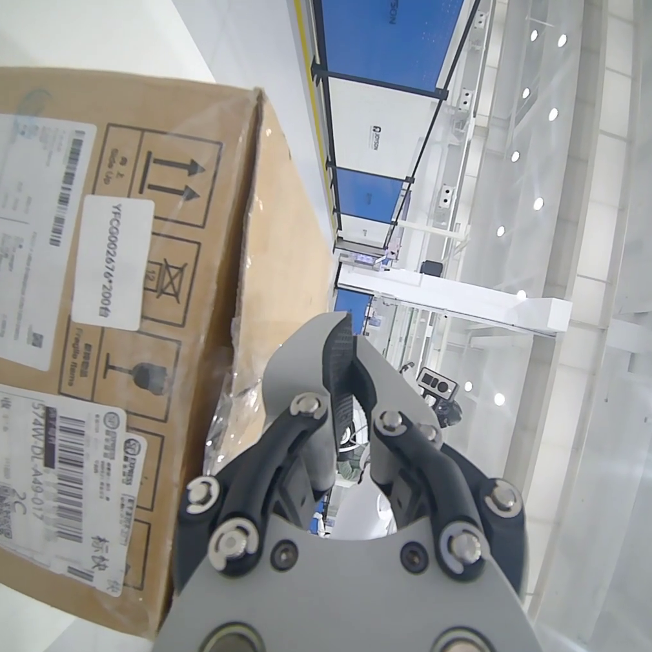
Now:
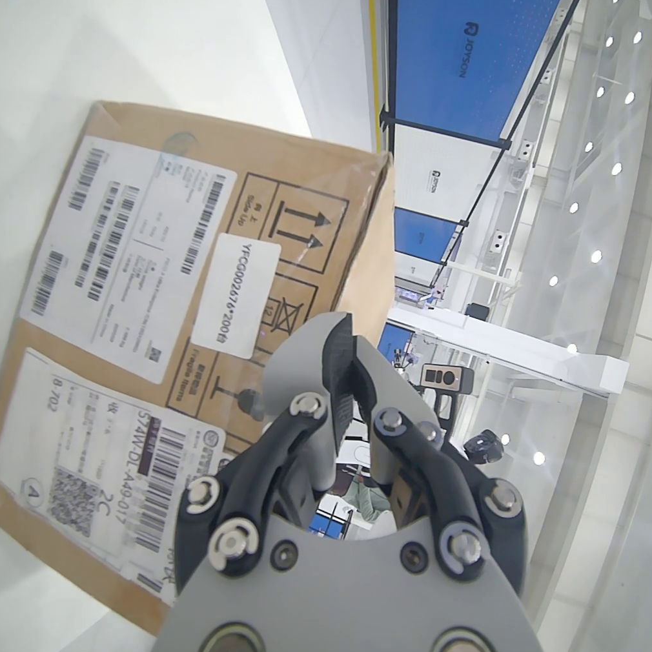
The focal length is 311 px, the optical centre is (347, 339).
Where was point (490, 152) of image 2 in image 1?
[429, 102]
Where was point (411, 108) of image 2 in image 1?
[343, 59]
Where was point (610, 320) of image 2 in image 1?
[553, 264]
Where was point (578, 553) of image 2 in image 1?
[540, 478]
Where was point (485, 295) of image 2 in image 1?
[438, 251]
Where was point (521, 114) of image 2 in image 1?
[455, 61]
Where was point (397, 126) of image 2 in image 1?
[331, 79]
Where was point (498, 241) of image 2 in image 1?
[446, 195]
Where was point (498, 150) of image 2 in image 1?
[436, 101]
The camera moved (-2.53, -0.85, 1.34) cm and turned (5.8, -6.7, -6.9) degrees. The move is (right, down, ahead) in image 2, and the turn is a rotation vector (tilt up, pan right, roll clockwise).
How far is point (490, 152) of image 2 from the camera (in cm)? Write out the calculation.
Same point in image 1: (429, 102)
Lens distortion: too large to triangulate
Depth by eye ≈ 261.8 cm
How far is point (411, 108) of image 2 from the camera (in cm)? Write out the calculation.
Same point in image 1: (343, 59)
Lens distortion: too large to triangulate
Depth by eye ≈ 249.8 cm
